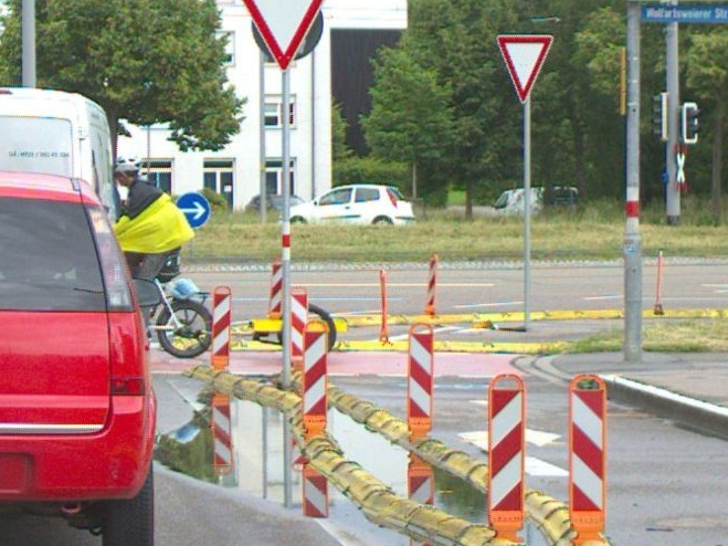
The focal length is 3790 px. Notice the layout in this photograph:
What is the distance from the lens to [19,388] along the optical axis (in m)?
14.8

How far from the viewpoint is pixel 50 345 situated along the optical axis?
48.7ft

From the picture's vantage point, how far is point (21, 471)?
14.9m

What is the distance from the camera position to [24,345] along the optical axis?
14.8 m

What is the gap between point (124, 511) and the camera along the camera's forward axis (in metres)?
15.3
